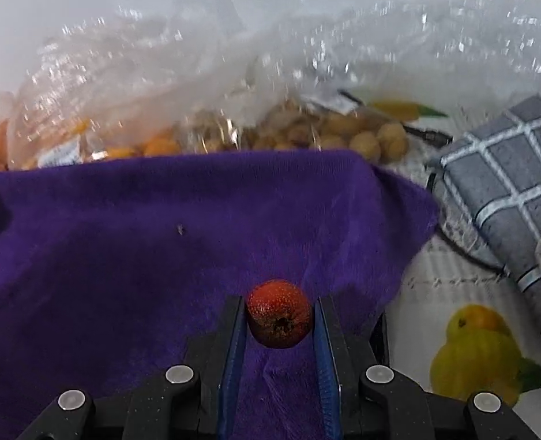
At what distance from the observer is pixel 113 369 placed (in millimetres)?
160

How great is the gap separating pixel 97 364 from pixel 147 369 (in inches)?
1.21

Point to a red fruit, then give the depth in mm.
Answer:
(278,313), 110 mm

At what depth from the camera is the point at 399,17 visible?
0.515 ft

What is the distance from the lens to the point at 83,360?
164mm

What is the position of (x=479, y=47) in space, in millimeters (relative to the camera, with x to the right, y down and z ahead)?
(108, -90, 146)

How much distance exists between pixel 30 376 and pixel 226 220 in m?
0.156

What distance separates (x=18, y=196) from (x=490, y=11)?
37.0cm

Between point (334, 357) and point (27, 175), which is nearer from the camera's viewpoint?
point (334, 357)

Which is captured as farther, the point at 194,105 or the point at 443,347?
the point at 194,105

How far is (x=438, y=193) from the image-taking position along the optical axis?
213 mm

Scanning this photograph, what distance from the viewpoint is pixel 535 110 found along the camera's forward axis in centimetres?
18.3

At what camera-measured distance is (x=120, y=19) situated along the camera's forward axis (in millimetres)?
226

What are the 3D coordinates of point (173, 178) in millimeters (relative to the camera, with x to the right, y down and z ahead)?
(-62, -27, 223)

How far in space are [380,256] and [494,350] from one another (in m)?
0.081

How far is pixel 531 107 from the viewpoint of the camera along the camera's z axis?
186 mm

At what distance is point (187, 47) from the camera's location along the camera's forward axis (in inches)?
8.90

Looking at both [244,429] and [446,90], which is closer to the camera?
[244,429]
